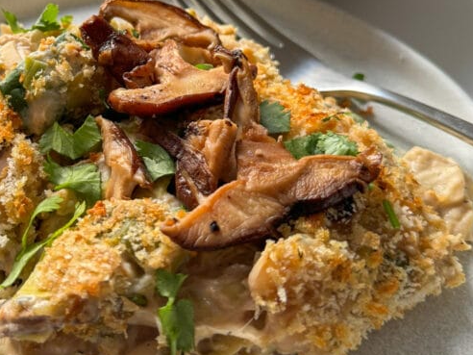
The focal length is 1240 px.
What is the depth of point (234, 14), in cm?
44.5
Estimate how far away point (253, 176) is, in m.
0.356
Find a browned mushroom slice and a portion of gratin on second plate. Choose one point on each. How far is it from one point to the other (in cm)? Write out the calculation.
Browned mushroom slice: at (270, 192), depth ≈ 35.3 cm
Portion of gratin on second plate: at (158, 210), depth ≈ 35.1 cm
Difference in the image plane ≈ 3.3 cm
Depth difference = 35.3 − 35.1 = 0.2 cm
Straight-line distance = √(difference in the image plane² + depth difference²) = √(3.3² + 0.2²) = 3.3 cm
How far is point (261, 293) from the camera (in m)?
0.339
